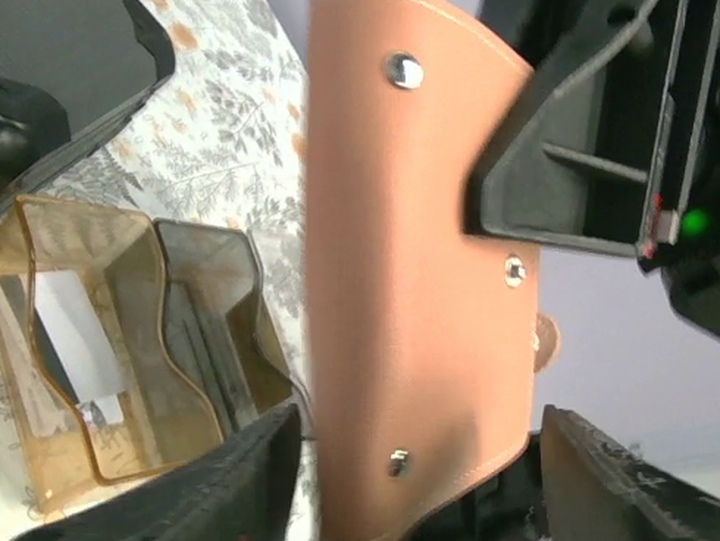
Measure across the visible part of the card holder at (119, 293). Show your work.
Actual span ≈ 17.2 cm
Edge pixels: (1, 365), (259, 292)
Apparent span = √((259 − 1)² + (365 − 292)²) = 268 px
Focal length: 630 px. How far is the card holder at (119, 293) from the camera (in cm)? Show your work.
Depth = focal length × actual span ÷ apparent span = 630 × 17.2 ÷ 268 = 40.4 cm
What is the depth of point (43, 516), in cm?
33.2
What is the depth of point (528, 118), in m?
0.145
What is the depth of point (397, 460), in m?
0.129
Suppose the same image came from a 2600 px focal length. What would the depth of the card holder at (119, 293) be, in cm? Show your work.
Depth = focal length × actual span ÷ apparent span = 2600 × 17.2 ÷ 268 = 166.9 cm
